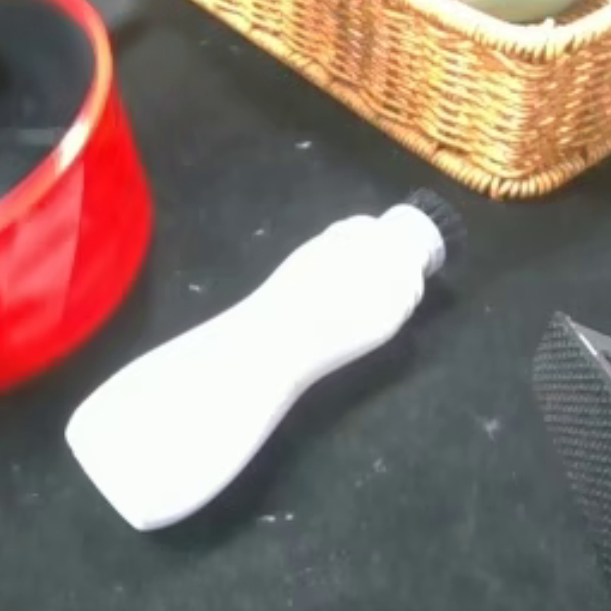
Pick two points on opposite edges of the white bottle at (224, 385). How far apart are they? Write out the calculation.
Real span ≈ 14.9 cm
Edge pixels: (99, 490), (442, 204)
Apparent span = √((442 − 99)² + (490 − 204)²) = 447 px
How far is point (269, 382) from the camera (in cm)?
23.5
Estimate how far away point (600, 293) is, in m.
0.268
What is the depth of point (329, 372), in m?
0.265
